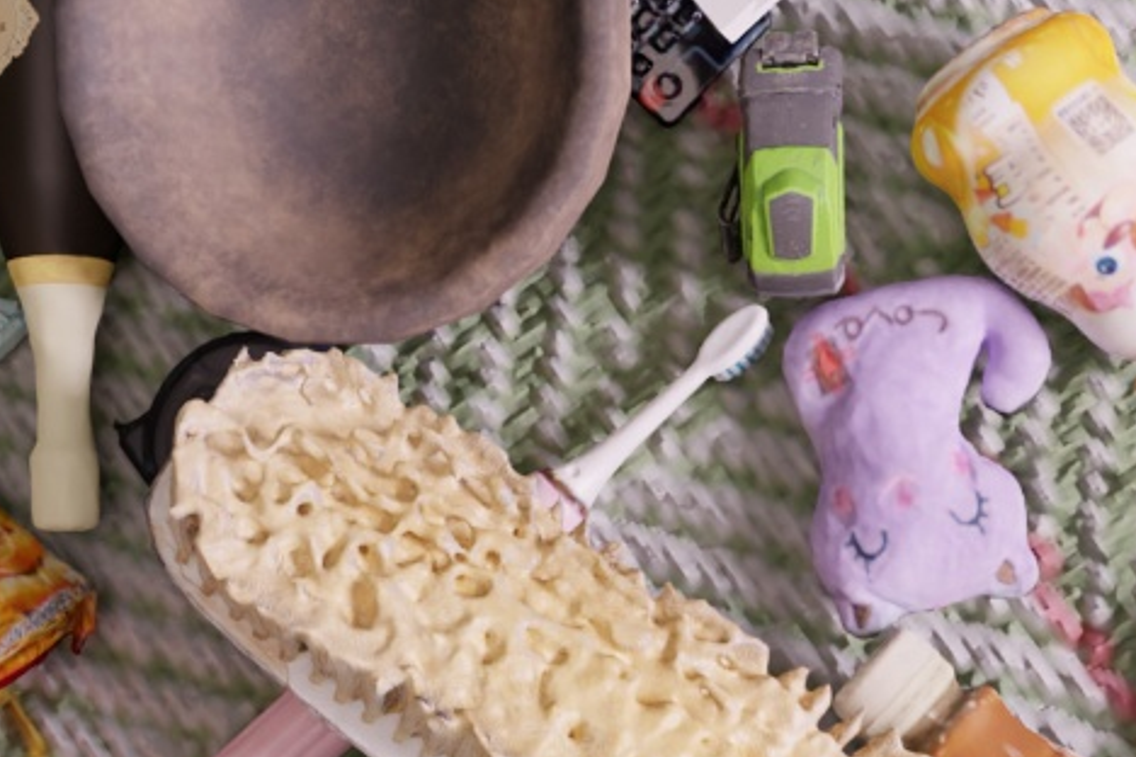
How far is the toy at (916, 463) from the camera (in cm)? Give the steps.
Opposite edges: (891, 282), (889, 628)
Physical size ~ 10.0 cm
Size in pixels = sqrt((891 - 889)**2 + (628 - 282)**2) = 346 px
Focal length ~ 2230 px
Depth = focal length * physical size / size in pixels = 2230 * 10.0 / 346 = 64.5 cm
